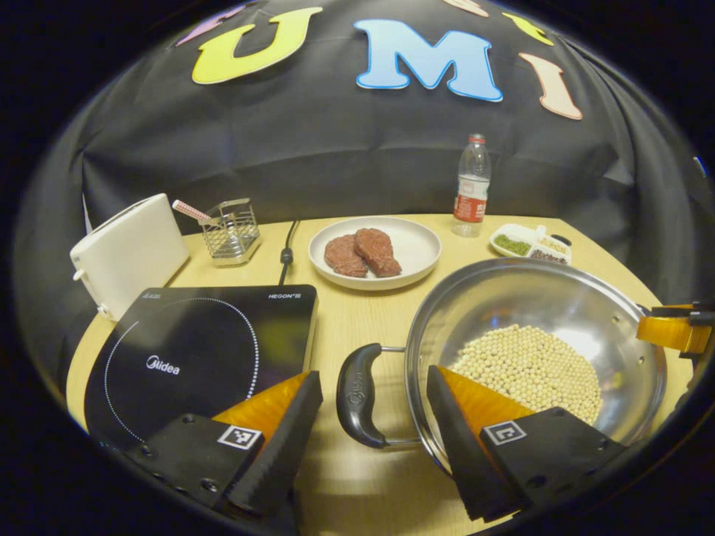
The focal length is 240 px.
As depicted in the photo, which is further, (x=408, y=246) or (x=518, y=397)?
(x=408, y=246)

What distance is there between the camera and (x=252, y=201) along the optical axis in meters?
0.514

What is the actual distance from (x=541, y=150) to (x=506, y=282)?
54.3cm

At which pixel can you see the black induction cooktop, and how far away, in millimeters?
(188,357), 158 millimeters

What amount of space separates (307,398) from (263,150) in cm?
53.6

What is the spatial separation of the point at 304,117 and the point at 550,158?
650 millimetres

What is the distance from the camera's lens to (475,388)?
0.103 meters

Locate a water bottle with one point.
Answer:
(472, 186)

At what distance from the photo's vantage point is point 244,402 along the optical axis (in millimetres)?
96

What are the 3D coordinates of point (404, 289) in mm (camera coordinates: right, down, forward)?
(64, 34, 319)

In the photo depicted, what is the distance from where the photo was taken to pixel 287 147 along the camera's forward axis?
445 mm

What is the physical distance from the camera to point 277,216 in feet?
1.787

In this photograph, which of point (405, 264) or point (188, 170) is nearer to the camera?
point (405, 264)

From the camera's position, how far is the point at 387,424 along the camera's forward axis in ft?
0.535

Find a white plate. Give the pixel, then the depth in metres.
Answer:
(419,249), 0.394 metres

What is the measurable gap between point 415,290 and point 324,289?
0.413 ft

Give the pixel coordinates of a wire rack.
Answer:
(231, 231)

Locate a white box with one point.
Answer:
(129, 253)

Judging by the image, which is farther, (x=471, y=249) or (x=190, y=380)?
(x=471, y=249)

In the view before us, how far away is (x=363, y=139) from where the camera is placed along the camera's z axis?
44.7 centimetres

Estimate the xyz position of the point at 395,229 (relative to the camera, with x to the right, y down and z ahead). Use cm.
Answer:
(7.4, -8.5, 45.1)

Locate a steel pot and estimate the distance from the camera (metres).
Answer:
(547, 298), 0.213 metres

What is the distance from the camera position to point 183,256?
408 millimetres
